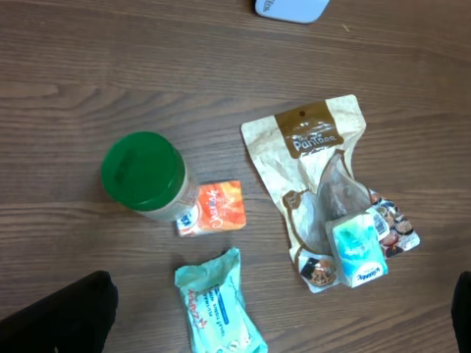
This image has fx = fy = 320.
### Estimate how far from the lens the teal-green packet at column 225, row 332 is. Measure in metres. Answer in JSON.
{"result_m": 0.335}

### Alignment to the teal-green packet at column 225, row 332, two components please: lateral and vertical. Measure in metres. Answer in JSON. Positive means right and down.
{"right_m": -0.048, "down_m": 0.223}

